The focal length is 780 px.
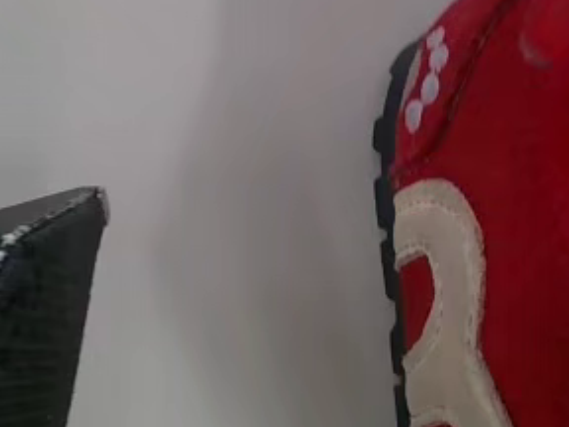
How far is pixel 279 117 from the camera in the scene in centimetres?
12.6

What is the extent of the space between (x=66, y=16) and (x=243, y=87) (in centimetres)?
3.0

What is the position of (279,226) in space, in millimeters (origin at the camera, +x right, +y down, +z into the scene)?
(-1, 2, 124)

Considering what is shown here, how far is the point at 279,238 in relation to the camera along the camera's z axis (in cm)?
12.4

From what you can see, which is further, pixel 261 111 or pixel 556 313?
pixel 261 111

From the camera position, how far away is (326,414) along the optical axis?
12.2 cm

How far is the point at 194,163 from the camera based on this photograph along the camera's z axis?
122 mm

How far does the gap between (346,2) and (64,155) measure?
0.174ft

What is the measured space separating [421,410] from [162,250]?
45mm

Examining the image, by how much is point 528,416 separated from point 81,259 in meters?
0.053

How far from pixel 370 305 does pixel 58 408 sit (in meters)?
0.057

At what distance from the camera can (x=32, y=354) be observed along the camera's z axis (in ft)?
0.251

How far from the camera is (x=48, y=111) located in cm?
11.7

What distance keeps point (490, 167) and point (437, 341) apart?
24 millimetres

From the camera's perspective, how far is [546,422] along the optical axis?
83 millimetres

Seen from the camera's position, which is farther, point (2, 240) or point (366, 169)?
point (366, 169)

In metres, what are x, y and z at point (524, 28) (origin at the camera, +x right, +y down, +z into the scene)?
(0.027, -0.021, 0.085)

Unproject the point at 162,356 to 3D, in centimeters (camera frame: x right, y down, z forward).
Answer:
(-1.8, 2.1, 11.6)

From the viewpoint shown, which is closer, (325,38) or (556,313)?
(556,313)

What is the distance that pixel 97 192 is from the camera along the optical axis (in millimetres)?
99

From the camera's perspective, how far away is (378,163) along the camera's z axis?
12.9 cm
